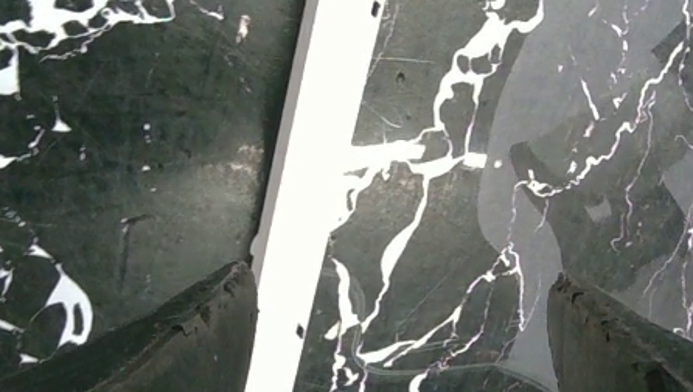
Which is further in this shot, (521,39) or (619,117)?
(619,117)

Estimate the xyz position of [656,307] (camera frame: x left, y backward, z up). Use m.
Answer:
(-0.136, -0.283, -0.049)

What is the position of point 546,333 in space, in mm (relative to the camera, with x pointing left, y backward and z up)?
(-83, -270, -57)

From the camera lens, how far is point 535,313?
265 millimetres

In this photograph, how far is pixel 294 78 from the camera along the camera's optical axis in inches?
7.77

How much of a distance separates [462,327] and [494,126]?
80mm

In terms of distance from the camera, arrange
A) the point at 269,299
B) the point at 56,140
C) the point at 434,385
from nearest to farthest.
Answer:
the point at 56,140
the point at 269,299
the point at 434,385

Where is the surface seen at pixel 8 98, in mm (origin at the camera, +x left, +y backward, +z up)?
(89, -186, 26)

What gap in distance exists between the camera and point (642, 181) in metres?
0.254

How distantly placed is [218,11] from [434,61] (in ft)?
0.223

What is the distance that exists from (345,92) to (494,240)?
8.6 cm

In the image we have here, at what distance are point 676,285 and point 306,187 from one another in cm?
17.9

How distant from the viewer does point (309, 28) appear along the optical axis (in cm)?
18.8

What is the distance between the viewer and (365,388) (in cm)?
25.5

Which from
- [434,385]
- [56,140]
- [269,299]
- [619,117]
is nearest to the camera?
[56,140]

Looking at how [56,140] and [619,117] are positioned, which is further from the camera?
[619,117]

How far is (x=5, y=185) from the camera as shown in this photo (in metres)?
0.194

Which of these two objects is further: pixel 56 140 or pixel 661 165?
pixel 661 165

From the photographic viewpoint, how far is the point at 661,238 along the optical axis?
0.269 metres

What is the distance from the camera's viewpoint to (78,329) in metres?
0.215

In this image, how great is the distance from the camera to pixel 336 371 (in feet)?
0.814

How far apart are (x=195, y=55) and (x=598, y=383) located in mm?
140
